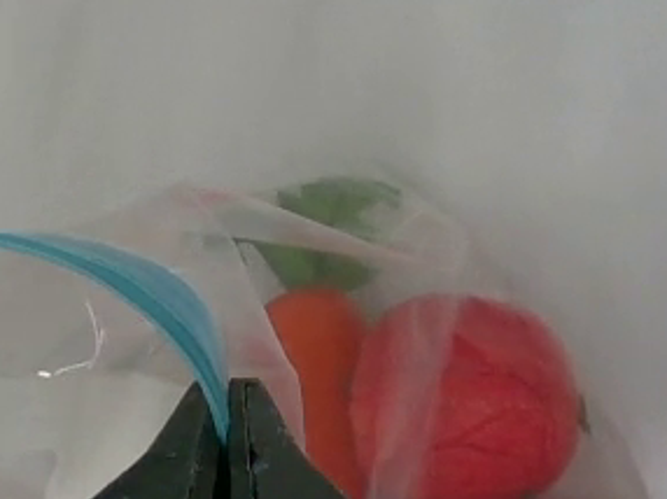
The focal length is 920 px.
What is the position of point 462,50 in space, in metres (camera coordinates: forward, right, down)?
(0.345, 0.047, -0.074)

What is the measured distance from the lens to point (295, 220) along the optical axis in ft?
1.11

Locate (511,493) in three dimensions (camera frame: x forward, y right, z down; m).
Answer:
(0.283, 0.054, 0.074)

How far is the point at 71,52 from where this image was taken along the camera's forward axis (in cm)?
38.4

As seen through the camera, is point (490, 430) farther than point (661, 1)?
No

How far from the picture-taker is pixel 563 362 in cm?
30.1

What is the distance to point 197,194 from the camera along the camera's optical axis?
353 mm

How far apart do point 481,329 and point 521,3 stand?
126 millimetres

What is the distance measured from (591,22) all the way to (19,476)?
0.897ft

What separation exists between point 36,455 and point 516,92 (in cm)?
22.7

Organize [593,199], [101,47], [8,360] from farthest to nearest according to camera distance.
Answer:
[101,47] → [8,360] → [593,199]

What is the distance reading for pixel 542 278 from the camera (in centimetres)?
31.9

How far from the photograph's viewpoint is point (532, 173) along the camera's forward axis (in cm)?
32.9

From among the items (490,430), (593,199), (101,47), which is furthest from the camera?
(101,47)

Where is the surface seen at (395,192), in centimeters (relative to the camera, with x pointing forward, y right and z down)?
(33.7, 2.2, -2.1)

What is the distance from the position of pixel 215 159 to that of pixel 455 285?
106 millimetres

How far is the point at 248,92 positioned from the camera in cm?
36.1

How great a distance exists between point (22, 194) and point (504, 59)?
0.657ft

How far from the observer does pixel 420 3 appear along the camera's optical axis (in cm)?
35.4

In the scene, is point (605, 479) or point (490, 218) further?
point (490, 218)

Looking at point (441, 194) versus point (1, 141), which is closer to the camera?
point (441, 194)

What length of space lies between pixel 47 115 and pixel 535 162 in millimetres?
199

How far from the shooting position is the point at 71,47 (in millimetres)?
385
